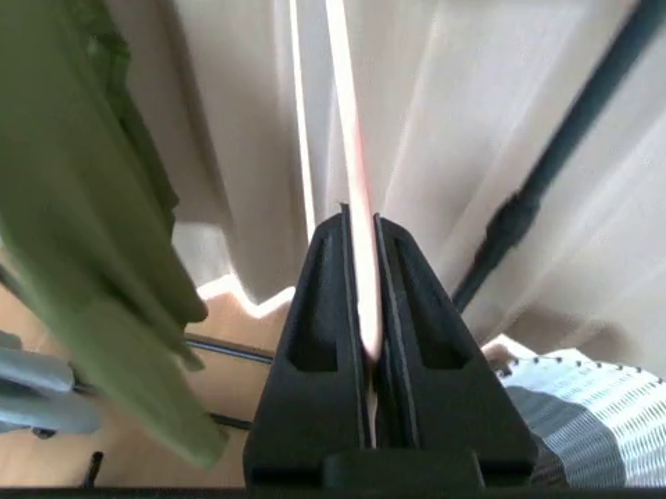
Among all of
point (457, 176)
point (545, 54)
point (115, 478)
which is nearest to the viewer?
point (545, 54)

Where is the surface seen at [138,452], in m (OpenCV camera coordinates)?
(-0.429, 0.447, 0.973)

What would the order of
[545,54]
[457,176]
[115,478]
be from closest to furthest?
1. [545,54]
2. [457,176]
3. [115,478]

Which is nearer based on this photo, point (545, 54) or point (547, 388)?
point (545, 54)

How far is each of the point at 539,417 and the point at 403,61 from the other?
766 mm

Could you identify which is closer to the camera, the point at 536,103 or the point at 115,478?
the point at 536,103

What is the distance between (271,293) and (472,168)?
2.154ft

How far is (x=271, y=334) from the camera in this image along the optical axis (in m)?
1.16

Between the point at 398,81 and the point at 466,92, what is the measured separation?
83mm

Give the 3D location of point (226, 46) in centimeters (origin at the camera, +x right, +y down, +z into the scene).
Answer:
(-12.2, -23.3, 51.4)

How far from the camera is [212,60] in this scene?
1.748 ft

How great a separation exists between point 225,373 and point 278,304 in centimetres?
22.5

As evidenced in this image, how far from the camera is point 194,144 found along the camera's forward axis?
0.69 meters

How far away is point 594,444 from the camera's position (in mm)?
864

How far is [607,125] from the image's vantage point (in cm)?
57.7

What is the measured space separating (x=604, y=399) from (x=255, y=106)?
2.528 ft

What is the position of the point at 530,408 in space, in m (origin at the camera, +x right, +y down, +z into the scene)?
(0.399, 0.322, 0.908)

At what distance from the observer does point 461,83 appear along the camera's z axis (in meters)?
0.53

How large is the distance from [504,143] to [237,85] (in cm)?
35.6

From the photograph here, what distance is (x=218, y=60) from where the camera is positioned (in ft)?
1.75

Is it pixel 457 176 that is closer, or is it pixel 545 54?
pixel 545 54

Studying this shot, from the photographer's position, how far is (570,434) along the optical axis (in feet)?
2.94

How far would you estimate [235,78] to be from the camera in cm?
55.5
